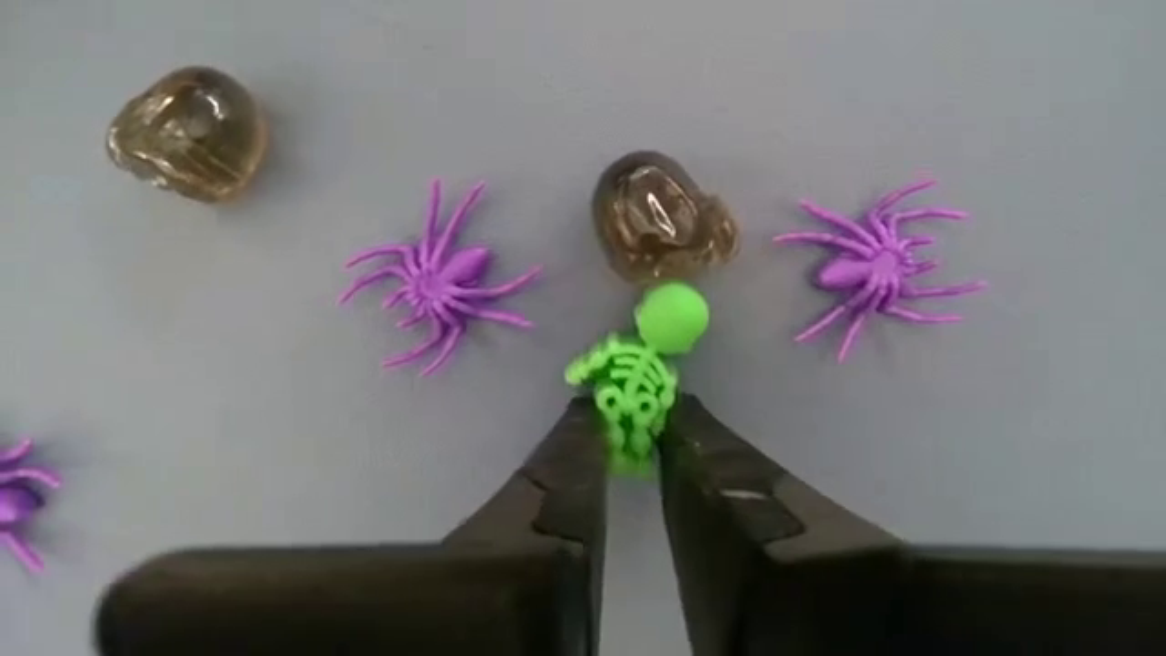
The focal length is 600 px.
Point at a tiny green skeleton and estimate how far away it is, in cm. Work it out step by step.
Position in the image: (633, 381)
Endpoints: (587, 351), (677, 387)
Span in pixels = √((677 - 587)² + (387 - 351)²) = 97 px
True span ≈ 1.6 cm
Depth = focal length · true span / span in pixels = 600 · 1.6 / 97 = 9.9 cm
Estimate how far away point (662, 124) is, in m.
0.10
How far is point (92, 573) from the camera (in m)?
0.11
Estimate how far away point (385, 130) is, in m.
0.10
